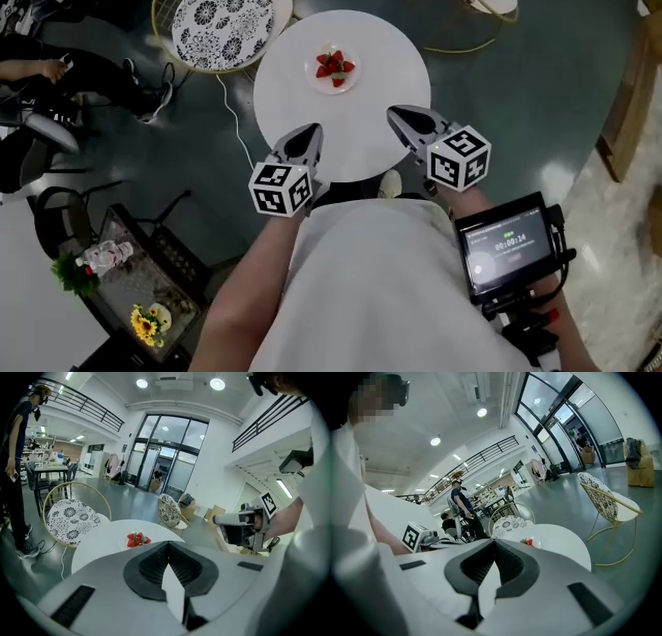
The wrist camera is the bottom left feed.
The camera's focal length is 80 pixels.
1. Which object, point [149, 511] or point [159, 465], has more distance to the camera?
point [159, 465]
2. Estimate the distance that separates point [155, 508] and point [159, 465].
2.27 m
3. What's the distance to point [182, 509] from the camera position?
2.42 m
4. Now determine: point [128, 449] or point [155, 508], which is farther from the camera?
point [128, 449]
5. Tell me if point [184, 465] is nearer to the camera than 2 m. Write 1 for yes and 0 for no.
0
